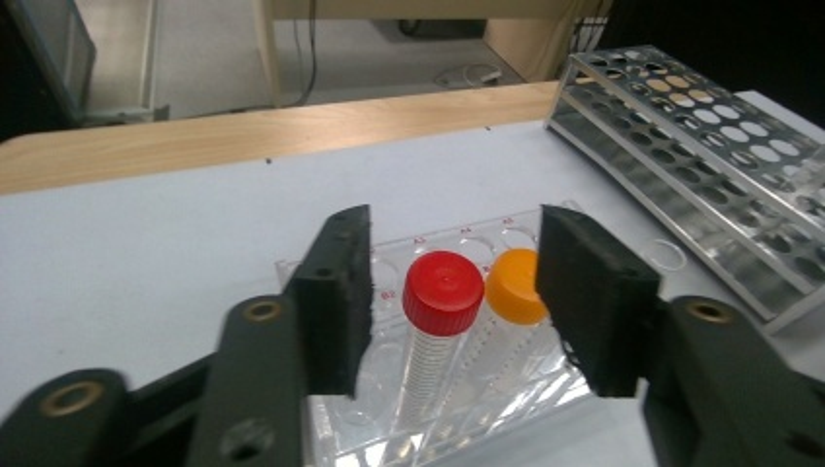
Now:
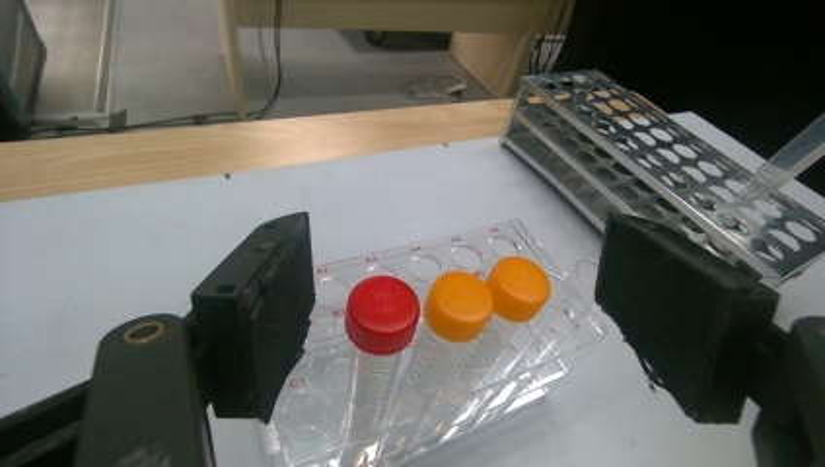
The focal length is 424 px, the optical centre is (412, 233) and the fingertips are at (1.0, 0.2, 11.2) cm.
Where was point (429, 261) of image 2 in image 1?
[479, 244]
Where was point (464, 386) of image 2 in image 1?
[518, 375]
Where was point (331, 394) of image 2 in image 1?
[380, 379]
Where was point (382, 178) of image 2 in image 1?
[423, 161]
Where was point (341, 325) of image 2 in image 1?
[390, 308]
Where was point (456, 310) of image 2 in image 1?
[522, 289]
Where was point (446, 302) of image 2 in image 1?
[511, 281]
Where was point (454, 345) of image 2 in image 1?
[515, 328]
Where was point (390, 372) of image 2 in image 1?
[447, 356]
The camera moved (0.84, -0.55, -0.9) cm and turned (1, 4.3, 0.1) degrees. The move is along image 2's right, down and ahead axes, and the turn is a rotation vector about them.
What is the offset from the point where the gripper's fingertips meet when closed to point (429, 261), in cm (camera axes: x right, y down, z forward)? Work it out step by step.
Match in image 1: (479, 244)
Lens distortion: small
Corrected for the turn = (479, 244) rotated by (-1, -4.3, -0.1) degrees = (447, 251)
Parallax in x = 447 − 429 = 18 px
Pixels from centre = 447 − 412 = 35 px
Depth = (focal length × move right − pixels from centre × move ahead) ÷ parallax = (424 × 0.84 − 35 × (-0.9)) ÷ 18 = (356.16 − (-31.5)) ÷ 18 = 387.66 ÷ 18 = 21.5 cm
Right of the camera = (x − centre x) × depth ÷ focal length = (429 − 412) × 21.5 ÷ 424 = 0.9 cm
Down from the camera = (y − centre y) × depth ÷ focal length = (261 − 233) × 21.5 ÷ 424 = 1.4 cm
From the fingertips = (right, down, depth) − fingertips = (0.9, 1.4, 21.5) − (1.0, 0.2, 11.2) = (-0.1, 1.2, 10.3) cm
Would the fingertips close on that exact spot? no
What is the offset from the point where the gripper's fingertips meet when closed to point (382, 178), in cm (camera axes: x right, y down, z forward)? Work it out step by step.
Match in image 1: (423, 161)
Lens distortion: small
Corrected for the turn = (423, 161) rotated by (-1, -4.3, -0.1) degrees = (391, 169)
Parallax in x = 391 − 382 = 9 px, too small to triangulate
Depth ≈ 36.0 cm
Right of the camera = (x − centre x) × depth ÷ focal length = (382 − 412) × 36.0 ÷ 424 = -2.5 cm
Down from the camera = (y − centre y) × depth ÷ focal length = (178 − 233) × 36.0 ÷ 424 = -4.7 cm
From the fingertips = (right, down, depth) − fingertips = (-2.5, -4.7, 36.0) − (1.0, 0.2, 11.2) = (-3.5, -4.9, 24.8) cm
Would the fingertips close on that exact spot? no
